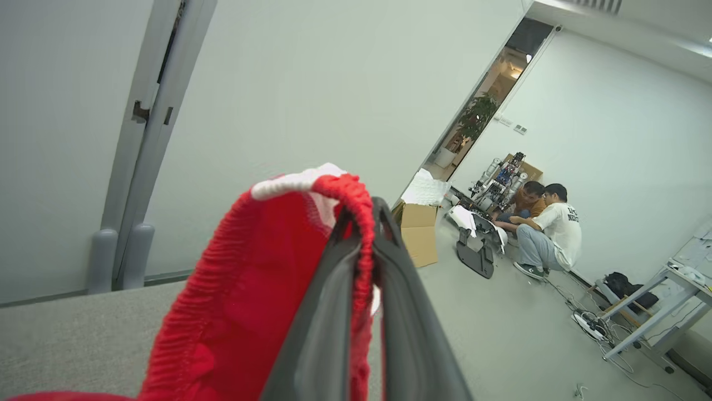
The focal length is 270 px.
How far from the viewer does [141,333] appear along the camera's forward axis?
0.283 m

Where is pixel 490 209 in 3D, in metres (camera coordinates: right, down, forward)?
(1.345, 0.157, 2.672)

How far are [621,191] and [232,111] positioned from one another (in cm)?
355.4

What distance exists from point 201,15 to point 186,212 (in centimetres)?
37.4

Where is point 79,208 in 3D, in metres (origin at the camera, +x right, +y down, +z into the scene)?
(-0.457, 0.025, 0.431)

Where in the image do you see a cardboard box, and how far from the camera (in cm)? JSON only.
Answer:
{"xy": [417, 233], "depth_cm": 139.5}

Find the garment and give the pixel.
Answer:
(251, 278)

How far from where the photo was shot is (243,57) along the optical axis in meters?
0.450

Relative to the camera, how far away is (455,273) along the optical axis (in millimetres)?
1514

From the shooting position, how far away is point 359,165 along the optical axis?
816mm

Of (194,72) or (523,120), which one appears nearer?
(194,72)

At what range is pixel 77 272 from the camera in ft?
1.628

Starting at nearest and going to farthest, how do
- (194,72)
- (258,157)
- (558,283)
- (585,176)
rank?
1. (194,72)
2. (258,157)
3. (558,283)
4. (585,176)

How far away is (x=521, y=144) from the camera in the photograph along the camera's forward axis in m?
3.207

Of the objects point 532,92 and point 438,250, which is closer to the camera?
point 438,250

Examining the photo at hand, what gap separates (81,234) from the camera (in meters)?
0.460

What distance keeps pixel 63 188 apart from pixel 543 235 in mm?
2498

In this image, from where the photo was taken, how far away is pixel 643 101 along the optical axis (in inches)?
100.71

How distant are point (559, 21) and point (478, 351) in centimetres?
354.6
